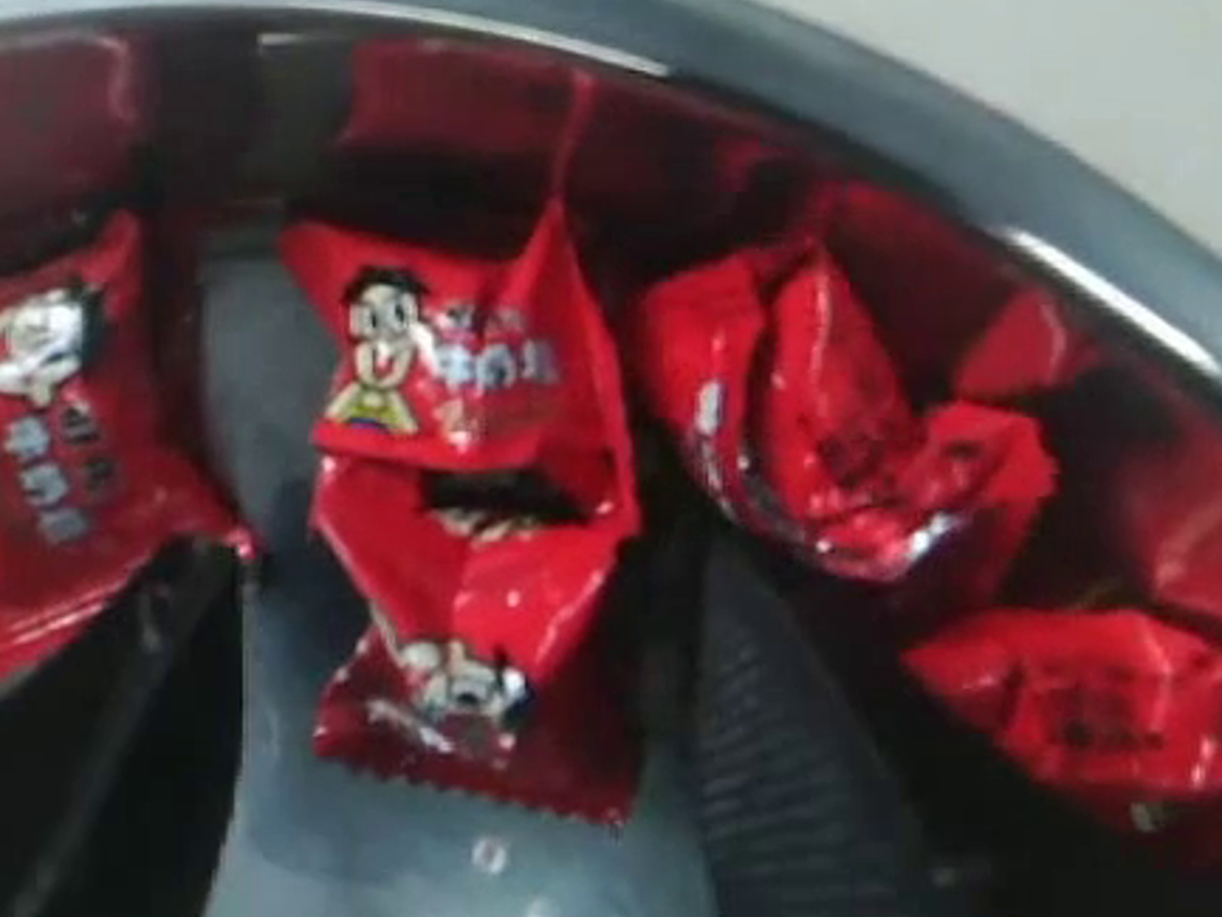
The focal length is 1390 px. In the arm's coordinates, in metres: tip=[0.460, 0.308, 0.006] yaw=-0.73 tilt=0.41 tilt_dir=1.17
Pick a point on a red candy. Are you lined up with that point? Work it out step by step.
Red candy: at (484, 624)
Where the gripper would land: (479, 638)
Offset right in the picture ≈ 0.001 m
Offset up in the picture ≈ 0.002 m
Picture right, in the arm's axes = (cos(yaw), sin(yaw)) = (cos(-0.73), sin(-0.73)) = (0.745, -0.667)
Picture up, in the arm's axes = (-sin(yaw), cos(yaw)) = (0.667, 0.745)
Move = offset right * picture right + offset up * picture up = 0.001 * (0.745, -0.667) + 0.002 * (0.667, 0.745) = (0.002, 0.001) m
New position = tip + move = (0.460, 0.308) + (0.002, 0.001) = (0.462, 0.309) m
Length of the move = sqrt(0.002^2 + 0.001^2) = 0.002 m
Lined up (within 0.02 m)? 0.002 < 0.02, so yes
